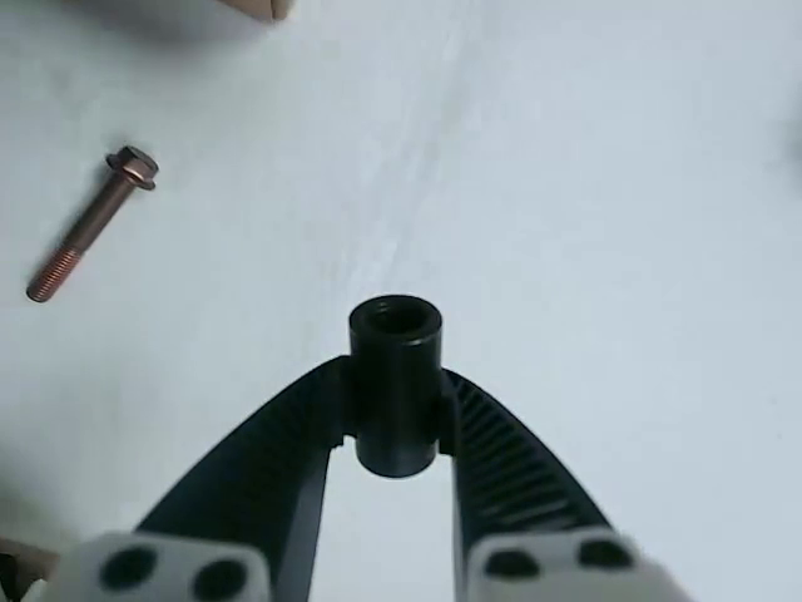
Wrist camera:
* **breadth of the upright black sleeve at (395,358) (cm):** 2.0
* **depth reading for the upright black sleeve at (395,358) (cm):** 11.3
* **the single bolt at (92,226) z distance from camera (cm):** 22.1
